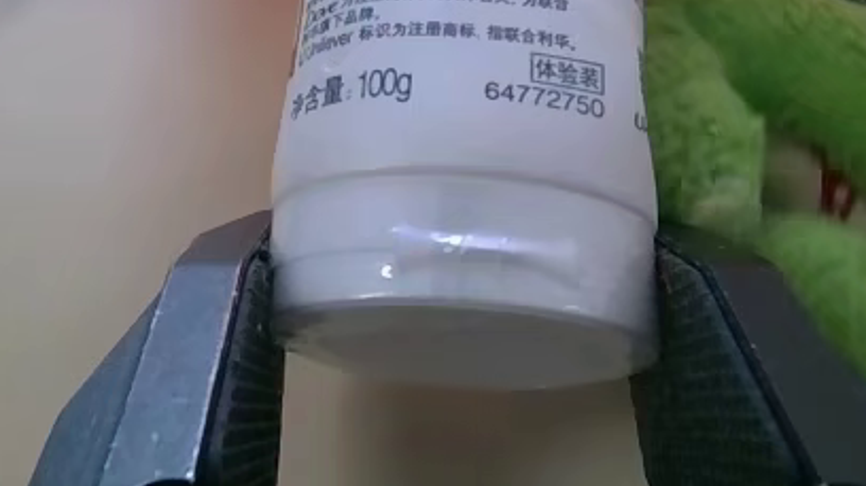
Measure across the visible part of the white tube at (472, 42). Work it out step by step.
Physical span ≈ 3.9 cm
Edge pixels: (298, 42), (644, 42)
Apparent span = 644 - 298 = 346 px
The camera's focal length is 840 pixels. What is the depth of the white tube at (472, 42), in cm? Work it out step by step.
Depth = focal length · physical span / apparent span = 840 · 3.9 / 346 = 9.5 cm
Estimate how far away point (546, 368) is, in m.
0.088
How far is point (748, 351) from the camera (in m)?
0.065
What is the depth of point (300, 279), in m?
0.080
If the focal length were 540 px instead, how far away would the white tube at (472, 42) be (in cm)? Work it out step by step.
Depth = focal length · physical span / apparent span = 540 · 3.9 / 346 = 6.1 cm
